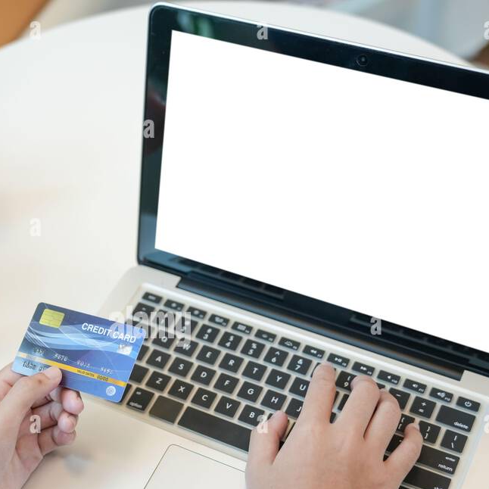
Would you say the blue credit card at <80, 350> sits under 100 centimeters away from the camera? yes
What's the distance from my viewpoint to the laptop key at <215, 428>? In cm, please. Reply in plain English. The camera's distance to the laptop key at <215, 428> comes out to 84.1 centimeters.
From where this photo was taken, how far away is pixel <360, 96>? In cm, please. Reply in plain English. From where the picture was taken, pixel <360, 96> is about 77.6 centimeters away.
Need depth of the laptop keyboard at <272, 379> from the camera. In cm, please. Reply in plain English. By my estimate, the laptop keyboard at <272, 379> is 85.7 centimeters from the camera.
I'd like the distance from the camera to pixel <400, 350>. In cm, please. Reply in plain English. Pixel <400, 350> sits 86.3 centimeters from the camera.
